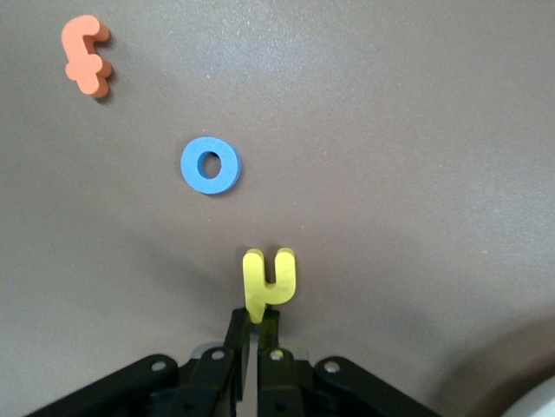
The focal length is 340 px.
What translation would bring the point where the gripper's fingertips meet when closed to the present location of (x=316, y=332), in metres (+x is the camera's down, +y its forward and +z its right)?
(-0.001, -0.003, 0.029)

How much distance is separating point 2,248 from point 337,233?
0.165 m

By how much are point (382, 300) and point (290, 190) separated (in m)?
0.067

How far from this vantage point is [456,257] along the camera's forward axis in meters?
0.152

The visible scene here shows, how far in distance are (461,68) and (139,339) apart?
0.195 m

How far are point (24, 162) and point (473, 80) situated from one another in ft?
0.676

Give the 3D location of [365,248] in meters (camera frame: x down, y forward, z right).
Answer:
(0.018, 0.154, 0.039)

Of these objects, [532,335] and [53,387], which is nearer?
[532,335]

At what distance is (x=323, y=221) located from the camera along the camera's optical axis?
153 millimetres

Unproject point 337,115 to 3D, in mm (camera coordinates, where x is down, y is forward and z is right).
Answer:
(-41, 146, 25)

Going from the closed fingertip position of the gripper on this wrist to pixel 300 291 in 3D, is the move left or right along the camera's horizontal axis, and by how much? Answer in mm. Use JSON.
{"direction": "right", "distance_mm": 21}

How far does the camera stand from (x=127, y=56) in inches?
5.81

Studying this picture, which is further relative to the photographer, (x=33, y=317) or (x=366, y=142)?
(x=33, y=317)

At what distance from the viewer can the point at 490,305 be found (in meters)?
0.154

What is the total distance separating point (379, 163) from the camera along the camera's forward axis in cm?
14.8

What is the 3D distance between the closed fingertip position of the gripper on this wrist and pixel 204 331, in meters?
0.026

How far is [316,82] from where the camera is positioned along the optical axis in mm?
144

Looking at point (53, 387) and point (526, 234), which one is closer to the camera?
point (526, 234)

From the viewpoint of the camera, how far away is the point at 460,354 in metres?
0.158

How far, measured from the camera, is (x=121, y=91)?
15.0 cm

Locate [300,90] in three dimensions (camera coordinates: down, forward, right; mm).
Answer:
(-52, 145, 9)

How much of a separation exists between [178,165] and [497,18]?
14.9 cm

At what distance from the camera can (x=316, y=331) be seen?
16.1 centimetres

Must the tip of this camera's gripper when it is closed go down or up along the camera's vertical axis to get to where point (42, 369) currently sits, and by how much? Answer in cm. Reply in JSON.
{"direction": "down", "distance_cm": 2.4}

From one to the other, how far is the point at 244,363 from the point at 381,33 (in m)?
0.150
